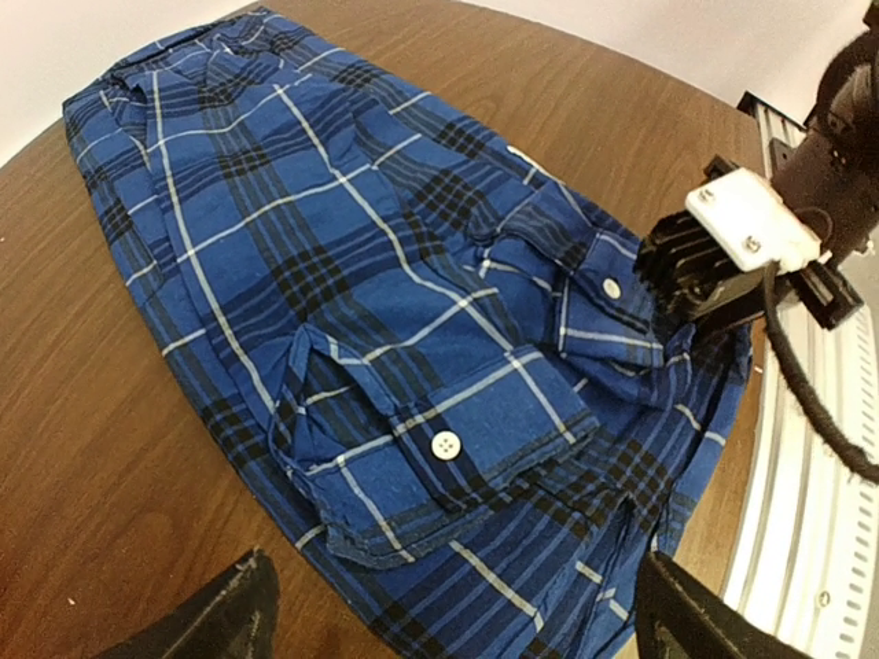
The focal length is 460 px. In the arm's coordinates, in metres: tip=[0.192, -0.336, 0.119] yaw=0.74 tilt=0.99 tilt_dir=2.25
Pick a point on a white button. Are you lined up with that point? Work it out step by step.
White button: at (447, 442)
Going straight down, the gripper lands at: (434, 593)
Gap right in the image ≈ 0.005 m
Gap up in the image ≈ 0.066 m
Image right, in the arm's axes = (cos(yaw), sin(yaw)) = (cos(0.74), sin(0.74)) = (0.738, 0.674)
Image up, in the arm's axes = (-sin(yaw), cos(yaw)) = (-0.674, 0.738)
Move = gap right × image right + gap up × image up = 0.005 × (0.738, 0.674) + 0.066 × (-0.674, 0.738) = (-0.041, 0.052) m
Goal = tip + move = (0.192, -0.336) + (-0.041, 0.052) = (0.151, -0.284) m
Distance to move = √((-0.041)² + 0.052²) = 0.066 m
Lined up (within 0.02 m)? 0.066 ≥ 0.02, so no
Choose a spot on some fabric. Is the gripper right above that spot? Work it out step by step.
Fabric: at (359, 280)
Going straight down, the gripper lands at: (434, 593)
Gap right in the image ≈ -0.042 m
Gap up in the image ≈ 0.147 m
Image right, in the arm's axes = (cos(yaw), sin(yaw)) = (cos(0.74), sin(0.74)) = (0.738, 0.674)
Image up, in the arm's axes = (-sin(yaw), cos(yaw)) = (-0.674, 0.738)
Move = gap right × image right + gap up × image up = -0.042 × (0.738, 0.674) + 0.147 × (-0.674, 0.738) = (-0.130, 0.080) m
Goal = tip + move = (0.192, -0.336) + (-0.130, 0.080) = (0.062, -0.256) m
Distance to move = √((-0.130)² + 0.080²) = 0.153 m
Lined up (within 0.02 m)? 0.153 ≥ 0.02, so no
